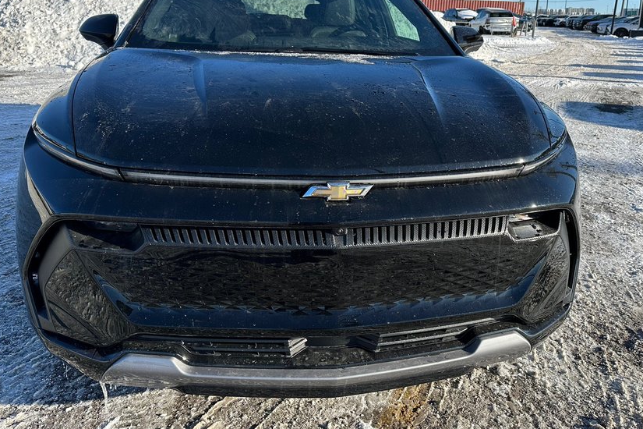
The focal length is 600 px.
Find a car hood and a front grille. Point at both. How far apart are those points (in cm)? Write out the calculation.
Car hood: at (302, 115), depth ~ 214.1 cm
Front grille: at (324, 235), depth ~ 184.3 cm
Difference in the image plane ~ 39.4 cm
Depth difference = 214.1 - 184.3 = 29.8 cm
Distance = sqrt(difference in the image plane**2 + depth difference**2) = sqrt(39.4**2 + 29.8**2) = 49.4 cm
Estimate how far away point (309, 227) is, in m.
1.816
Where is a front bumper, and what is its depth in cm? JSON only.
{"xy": [289, 293], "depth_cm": 185.5}
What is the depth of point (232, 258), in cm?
182.9
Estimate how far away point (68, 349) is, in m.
1.897
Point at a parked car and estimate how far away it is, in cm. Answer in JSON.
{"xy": [291, 192], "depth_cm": 186.2}
